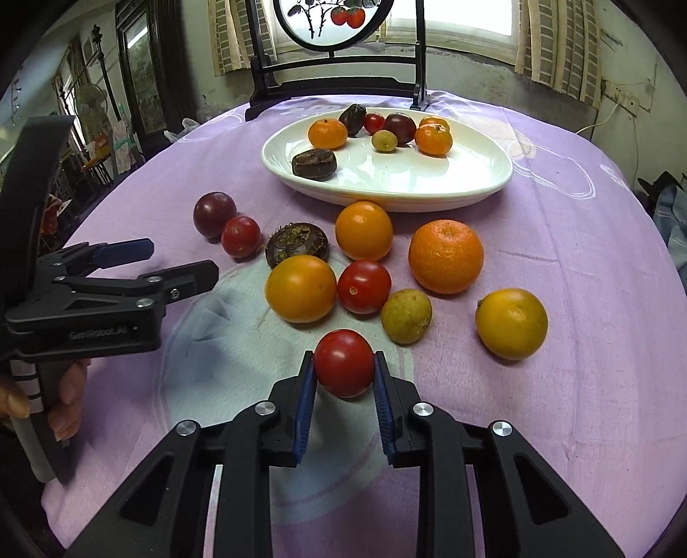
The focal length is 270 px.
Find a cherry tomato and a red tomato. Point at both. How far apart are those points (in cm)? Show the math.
Cherry tomato: at (342, 359), depth ≈ 10.5 cm
Red tomato: at (363, 287), depth ≈ 13.5 cm
Gap across the image ≈ 3.1 cm
Depth gap = 13.5 - 10.5 = 3.0 cm
Total distance = √(gap across the image² + depth gap²) = √(3.1² + 3.0²) = 4.3 cm
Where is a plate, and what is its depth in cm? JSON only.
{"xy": [406, 181], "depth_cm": 22.3}
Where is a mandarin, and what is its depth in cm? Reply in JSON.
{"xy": [445, 253], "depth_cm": 13.5}
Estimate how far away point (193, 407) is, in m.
0.12
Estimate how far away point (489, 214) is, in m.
0.20
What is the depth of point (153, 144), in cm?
119.7
